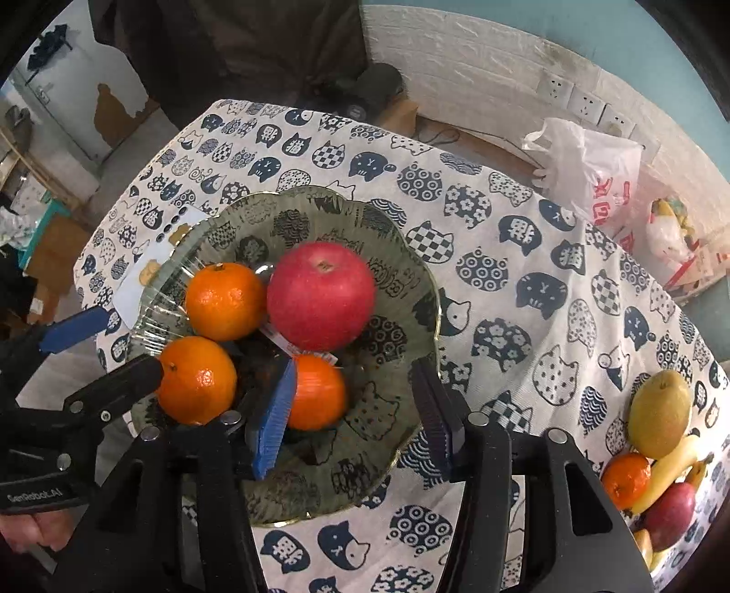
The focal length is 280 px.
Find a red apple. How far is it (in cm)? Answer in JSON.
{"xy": [320, 295], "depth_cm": 16.6}
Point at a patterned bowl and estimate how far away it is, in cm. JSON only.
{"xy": [323, 472], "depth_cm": 16.9}
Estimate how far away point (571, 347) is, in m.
0.150
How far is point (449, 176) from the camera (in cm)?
22.3
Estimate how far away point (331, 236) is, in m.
0.246
